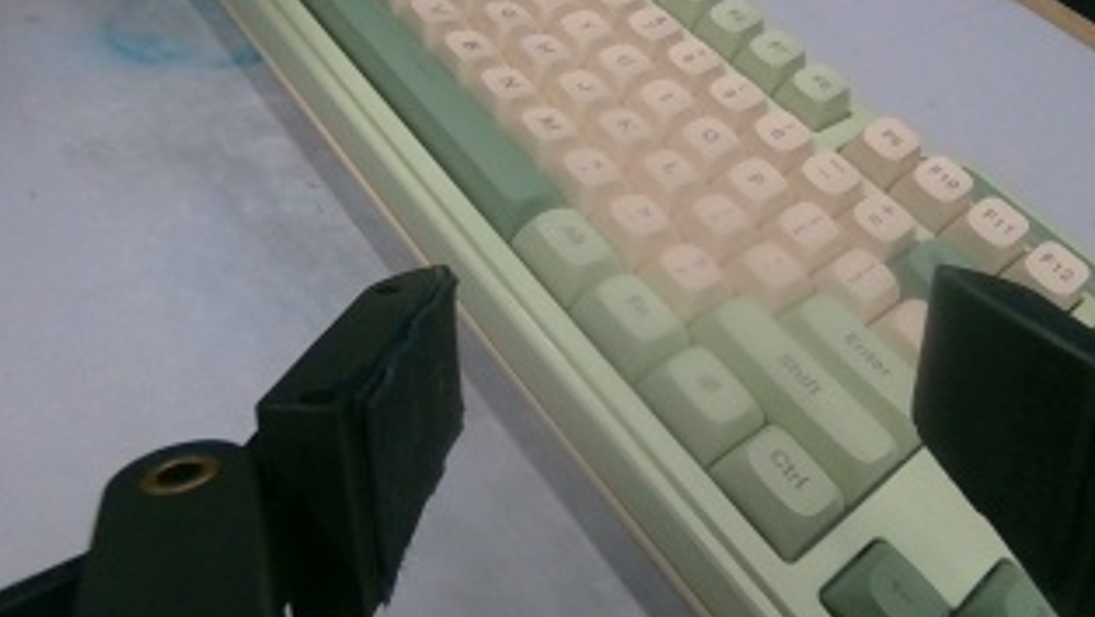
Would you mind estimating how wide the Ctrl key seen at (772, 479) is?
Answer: 21 mm
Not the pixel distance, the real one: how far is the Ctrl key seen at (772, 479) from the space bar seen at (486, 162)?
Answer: 101 mm
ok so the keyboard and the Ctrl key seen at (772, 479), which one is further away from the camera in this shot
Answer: the keyboard
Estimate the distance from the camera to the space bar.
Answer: 185 mm
